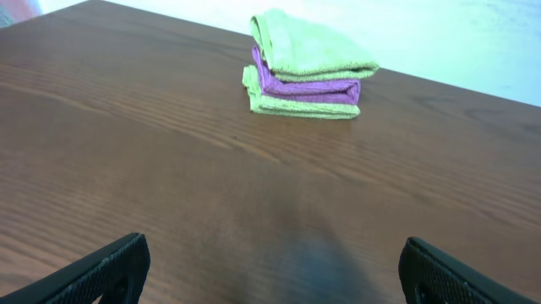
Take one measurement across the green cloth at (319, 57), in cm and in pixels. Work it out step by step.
Physical size ~ 16.6 cm
Endpoints: (252, 35), (370, 75)
Apparent size = sqrt((370 - 252)**2 + (75 - 35)**2) = 125 px
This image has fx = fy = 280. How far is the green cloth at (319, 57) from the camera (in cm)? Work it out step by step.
Distance = focal length * physical size / apparent size = 280 * 16.6 / 125 = 37.2 cm
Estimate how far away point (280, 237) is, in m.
0.253
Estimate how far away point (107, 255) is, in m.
0.075
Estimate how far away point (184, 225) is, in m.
0.248
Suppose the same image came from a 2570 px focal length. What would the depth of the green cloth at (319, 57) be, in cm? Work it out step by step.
Distance = focal length * physical size / apparent size = 2570 * 16.6 / 125 = 341.3 cm
